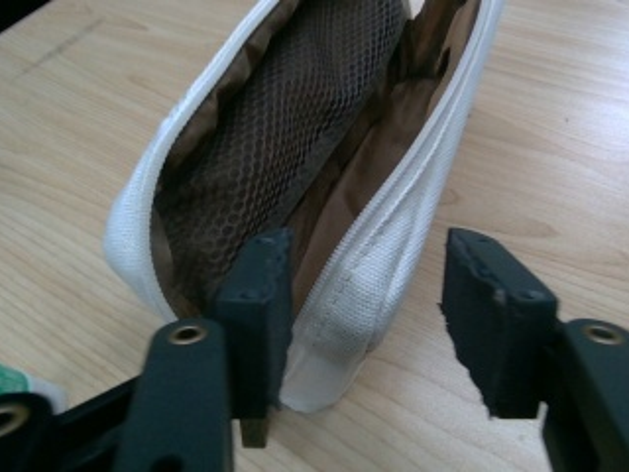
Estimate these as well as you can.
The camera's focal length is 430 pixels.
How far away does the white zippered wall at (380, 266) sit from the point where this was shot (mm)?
86 mm, roughly.
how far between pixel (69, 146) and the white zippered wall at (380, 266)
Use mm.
Best guess: 279 mm.
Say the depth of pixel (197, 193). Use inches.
Roughly 4.8 in.
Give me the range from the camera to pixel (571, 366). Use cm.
About 6.3 cm from the camera.
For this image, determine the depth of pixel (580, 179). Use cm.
22.1 cm.
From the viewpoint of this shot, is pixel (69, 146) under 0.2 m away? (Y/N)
N
